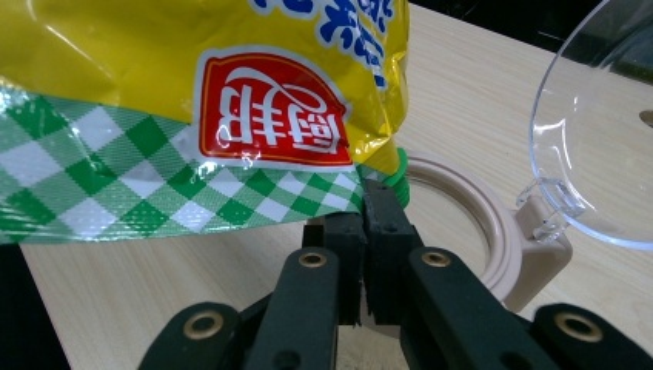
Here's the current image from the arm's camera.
Input: how far away is the bag at pixel <191, 93> from the camera in this shot
(in inches) Leave out the unit.
Output: 3.0
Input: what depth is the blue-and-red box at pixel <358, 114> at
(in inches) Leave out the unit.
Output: Can't see any blue-and-red box
Input: Pixel <607, 216> vs pixel <419, 262>, which is nearer the lens?
Output: pixel <419, 262>
